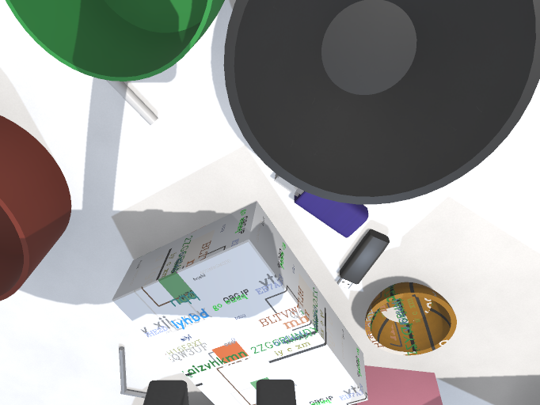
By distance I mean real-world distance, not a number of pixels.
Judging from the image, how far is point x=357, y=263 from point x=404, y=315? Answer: 2.1 in
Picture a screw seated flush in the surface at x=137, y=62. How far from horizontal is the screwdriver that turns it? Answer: 1°
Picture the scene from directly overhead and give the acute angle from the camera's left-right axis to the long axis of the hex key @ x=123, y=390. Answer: 82°
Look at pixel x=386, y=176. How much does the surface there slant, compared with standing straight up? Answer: 41°
